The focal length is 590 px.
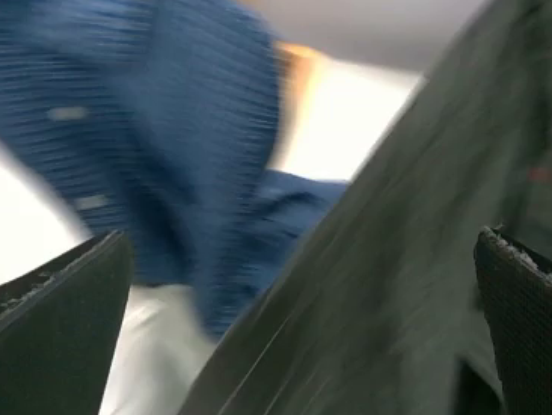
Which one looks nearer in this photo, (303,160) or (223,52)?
(223,52)

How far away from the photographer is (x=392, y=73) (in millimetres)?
866

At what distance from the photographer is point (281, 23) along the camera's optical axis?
0.91 metres

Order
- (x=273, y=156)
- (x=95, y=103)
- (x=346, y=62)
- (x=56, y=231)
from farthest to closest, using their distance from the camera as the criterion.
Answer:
1. (x=346, y=62)
2. (x=95, y=103)
3. (x=273, y=156)
4. (x=56, y=231)

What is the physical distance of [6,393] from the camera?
92 millimetres

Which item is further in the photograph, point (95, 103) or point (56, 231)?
point (95, 103)

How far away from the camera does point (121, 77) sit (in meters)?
0.46

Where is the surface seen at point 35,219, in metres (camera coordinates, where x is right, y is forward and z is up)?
(-0.111, 0.275, -0.005)

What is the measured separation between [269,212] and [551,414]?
0.55 metres

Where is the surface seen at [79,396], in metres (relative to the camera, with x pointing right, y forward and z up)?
(-0.039, 0.121, -0.037)

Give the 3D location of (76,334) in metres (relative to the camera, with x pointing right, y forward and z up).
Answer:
(-0.039, 0.118, -0.025)

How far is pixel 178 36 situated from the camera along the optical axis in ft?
1.22

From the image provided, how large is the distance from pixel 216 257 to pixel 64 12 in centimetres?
22.9

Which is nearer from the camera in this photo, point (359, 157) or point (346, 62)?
point (359, 157)

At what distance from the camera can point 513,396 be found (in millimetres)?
122

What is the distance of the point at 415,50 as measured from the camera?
85.0 centimetres

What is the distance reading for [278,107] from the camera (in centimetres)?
39.2

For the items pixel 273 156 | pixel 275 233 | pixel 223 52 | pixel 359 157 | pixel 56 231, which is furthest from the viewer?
pixel 359 157

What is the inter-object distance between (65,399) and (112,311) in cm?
2.8

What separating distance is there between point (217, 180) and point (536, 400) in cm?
36.0

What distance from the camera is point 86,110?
1.678ft

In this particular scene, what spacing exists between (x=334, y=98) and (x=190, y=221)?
1.302ft
